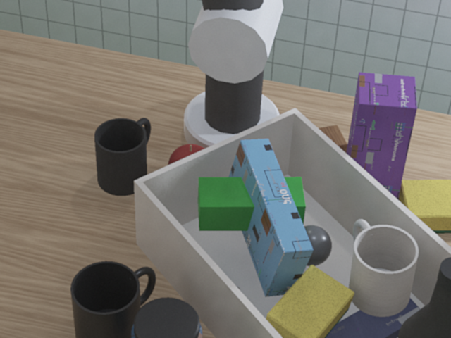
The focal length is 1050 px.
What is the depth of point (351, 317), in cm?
128.6
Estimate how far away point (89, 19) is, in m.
1.93
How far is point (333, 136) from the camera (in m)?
1.56
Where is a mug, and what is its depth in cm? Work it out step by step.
Position in the image: (382, 256)
Opposite edges: (371, 315), (388, 225)
Apparent span = sqrt((388 - 371)**2 + (315 - 225)**2) = 92 px
Physical span ~ 11.2 cm
Depth = focal length * physical span / apparent span = 1050 * 11.2 / 92 = 127.8 cm
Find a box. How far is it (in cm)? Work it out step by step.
Position in the image: (271, 219)
Opposite edges: (241, 140), (292, 284)
Apparent span = sqrt((292 - 241)**2 + (284 - 140)**2) = 153 px
Physical span ~ 19.4 cm
Depth = focal length * physical span / apparent span = 1050 * 19.4 / 153 = 133.1 cm
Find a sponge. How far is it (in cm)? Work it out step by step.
Position in the image: (311, 306)
Opposite edges: (289, 289), (332, 327)
Apparent span = sqrt((332 - 289)**2 + (327 - 289)**2) = 57 px
Physical span ~ 6.8 cm
Depth = focal length * physical span / apparent span = 1050 * 6.8 / 57 = 125.3 cm
